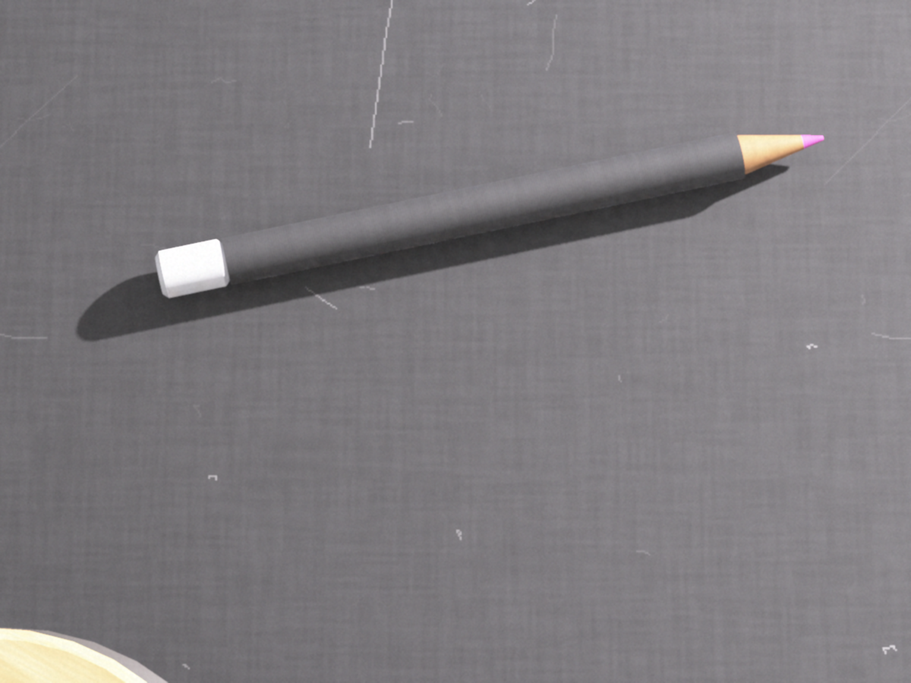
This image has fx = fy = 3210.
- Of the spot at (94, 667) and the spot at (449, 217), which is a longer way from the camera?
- The spot at (449, 217)
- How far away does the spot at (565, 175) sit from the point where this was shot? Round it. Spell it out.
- Sixty-four centimetres
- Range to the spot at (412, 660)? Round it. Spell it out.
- Sixty-three centimetres
